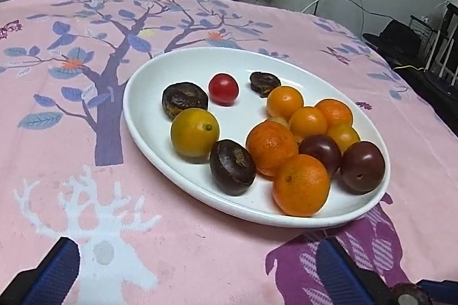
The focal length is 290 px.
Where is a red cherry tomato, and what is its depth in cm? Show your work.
Position in the image: (223, 88)
Edge pixels: (223, 73), (223, 104)
Apparent size = 104 - 73 = 31 px
Real size ~ 3.2 cm
Distance from the camera = focal length * real size / apparent size = 290 * 3.2 / 31 = 29.9 cm
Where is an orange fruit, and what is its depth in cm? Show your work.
Position in the image: (302, 180)
Edge pixels: (279, 208), (322, 165)
Apparent size = sqrt((322 - 279)**2 + (208 - 165)**2) = 61 px
Real size ~ 4.0 cm
Distance from the camera = focal length * real size / apparent size = 290 * 4.0 / 61 = 19.0 cm
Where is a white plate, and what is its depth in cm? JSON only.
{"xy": [149, 79], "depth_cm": 27.3}
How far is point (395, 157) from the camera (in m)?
0.29
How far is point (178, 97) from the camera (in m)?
0.25
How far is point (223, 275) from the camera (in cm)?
17.1
